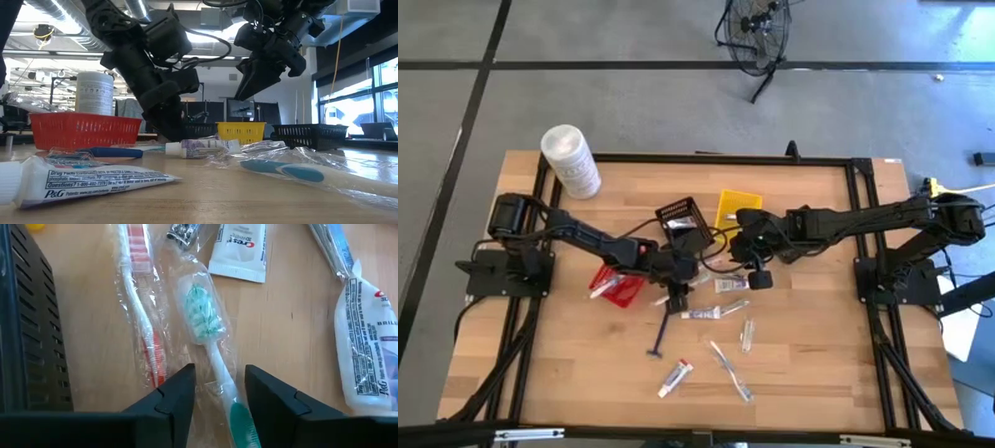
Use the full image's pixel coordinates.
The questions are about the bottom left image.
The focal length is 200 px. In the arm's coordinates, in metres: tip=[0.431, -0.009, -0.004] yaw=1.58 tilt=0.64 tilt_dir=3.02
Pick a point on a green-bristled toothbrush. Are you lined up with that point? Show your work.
Green-bristled toothbrush: at (208, 342)
Spot straight below the gripper: (219, 372)
Offset right in the picture ≈ -0.007 m
Offset up in the picture ≈ 0.015 m
Picture right, in the arm's axes = (cos(yaw), sin(yaw)) = (cos(1.58), sin(1.58)) = (-0.009, 1.000)
Picture up, in the arm's axes = (-sin(yaw), cos(yaw)) = (-1.000, -0.009)
Move = offset right * picture right + offset up * picture up = -0.007 * (-0.009, 1.000) + 0.015 * (-1.000, -0.009) = (-0.015, -0.007) m
Goal = tip + move = (0.431, -0.009) + (-0.015, -0.007) = (0.416, -0.016) m
Distance to move = sqrt((-0.015)^2 + (-0.007)^2) = 0.017 m
Lined up (within 0.02 m)? 0.017 < 0.02, so yes
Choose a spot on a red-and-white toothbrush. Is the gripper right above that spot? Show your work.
Red-and-white toothbrush: at (141, 317)
Spot straight below the gripper: (219, 372)
Offset right in the picture ≈ -0.044 m
Offset up in the picture ≈ 0.030 m
Picture right, in the arm's axes = (cos(yaw), sin(yaw)) = (cos(1.58), sin(1.58)) = (-0.009, 1.000)
Picture up, in the arm's axes = (-sin(yaw), cos(yaw)) = (-1.000, -0.009)
Move = offset right * picture right + offset up * picture up = -0.044 * (-0.009, 1.000) + 0.030 * (-1.000, -0.009) = (-0.030, -0.044) m
Goal = tip + move = (0.431, -0.009) + (-0.030, -0.044) = (0.401, -0.053) m
Distance to move = sqrt((-0.030)^2 + (-0.044)^2) = 0.053 m
Lined up (within 0.02 m)? 0.053 >= 0.02, so no
